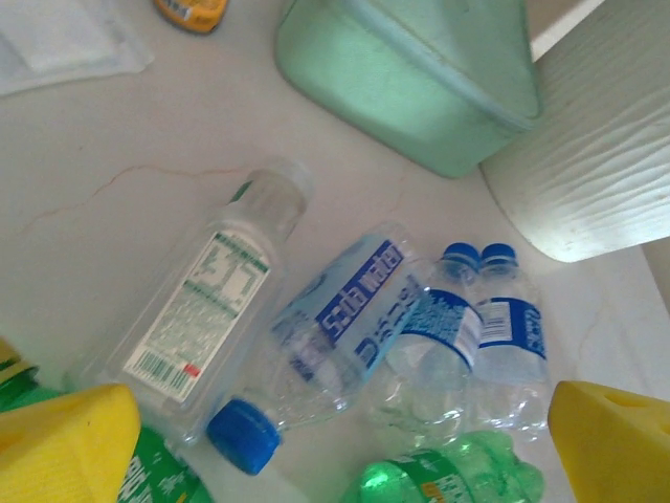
For the blue-labelled bottle at 325,345 to have a larger x coordinate than the green bottle at 477,468, which way must the x-axis increase across the image: right or left?
[A] left
[B] right
[A]
In the unaltered camera image, is the green bottle at 477,468 to the right or left of the gripper?
[A] left
[B] right
[B]
